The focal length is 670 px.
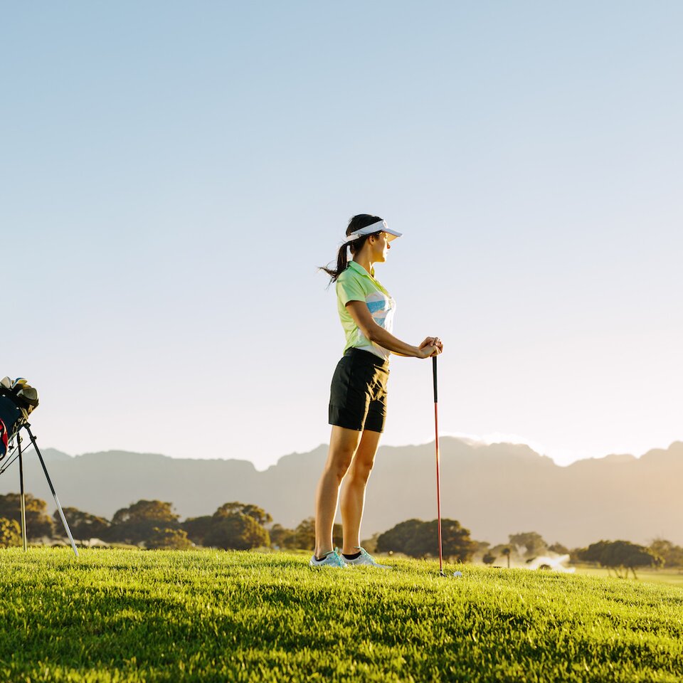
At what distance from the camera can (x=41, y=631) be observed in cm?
417

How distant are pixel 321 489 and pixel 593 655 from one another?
3.07 m

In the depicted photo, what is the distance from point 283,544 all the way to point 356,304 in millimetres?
67706

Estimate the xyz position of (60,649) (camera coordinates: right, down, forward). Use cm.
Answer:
(-163, 179, 385)

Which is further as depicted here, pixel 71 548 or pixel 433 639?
pixel 71 548

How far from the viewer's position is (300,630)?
4133mm

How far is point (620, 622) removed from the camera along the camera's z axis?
4695mm

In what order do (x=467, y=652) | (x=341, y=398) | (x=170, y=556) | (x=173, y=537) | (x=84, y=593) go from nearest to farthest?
(x=467, y=652)
(x=84, y=593)
(x=341, y=398)
(x=170, y=556)
(x=173, y=537)

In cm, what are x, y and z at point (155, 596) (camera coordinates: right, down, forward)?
(-135, 184, 481)

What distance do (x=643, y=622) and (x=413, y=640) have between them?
1871 mm

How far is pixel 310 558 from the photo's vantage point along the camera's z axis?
731cm

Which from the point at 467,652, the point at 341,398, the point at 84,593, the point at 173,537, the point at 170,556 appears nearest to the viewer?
the point at 467,652

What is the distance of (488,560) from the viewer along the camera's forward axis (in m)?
55.5

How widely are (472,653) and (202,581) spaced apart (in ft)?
8.21

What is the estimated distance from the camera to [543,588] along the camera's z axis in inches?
248

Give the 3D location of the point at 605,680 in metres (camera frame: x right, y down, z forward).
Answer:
(1.40, 1.80, 3.52)

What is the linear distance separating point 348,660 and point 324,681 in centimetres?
29

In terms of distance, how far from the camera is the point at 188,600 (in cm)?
473

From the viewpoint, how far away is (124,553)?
8766 mm

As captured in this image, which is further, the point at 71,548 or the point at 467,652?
the point at 71,548

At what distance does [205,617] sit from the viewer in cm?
436

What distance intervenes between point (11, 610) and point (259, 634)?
182 cm

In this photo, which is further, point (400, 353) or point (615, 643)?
point (400, 353)
